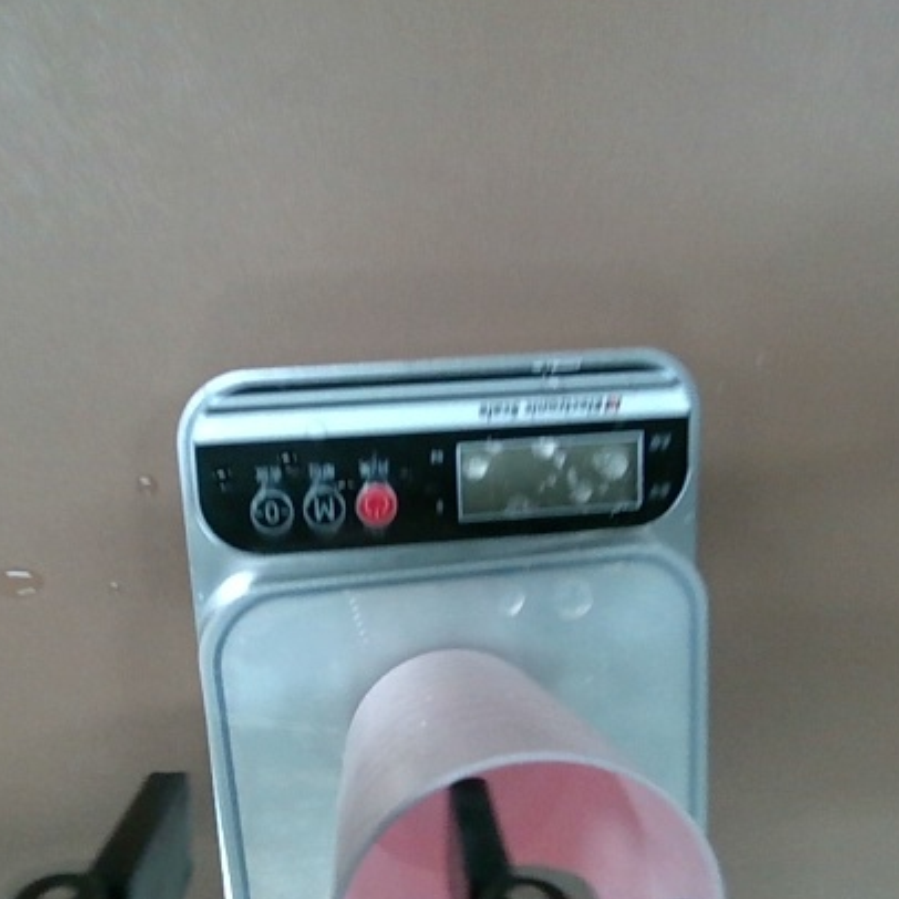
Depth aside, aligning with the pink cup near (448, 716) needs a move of 3 cm right and 1 cm up.
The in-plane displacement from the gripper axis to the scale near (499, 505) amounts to 5 cm right and 5 cm up.
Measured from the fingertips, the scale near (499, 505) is 11 cm away.
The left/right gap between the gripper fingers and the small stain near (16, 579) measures 10 cm left.
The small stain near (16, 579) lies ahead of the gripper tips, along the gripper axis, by 10 cm.
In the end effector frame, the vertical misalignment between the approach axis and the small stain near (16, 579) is 3 cm up.
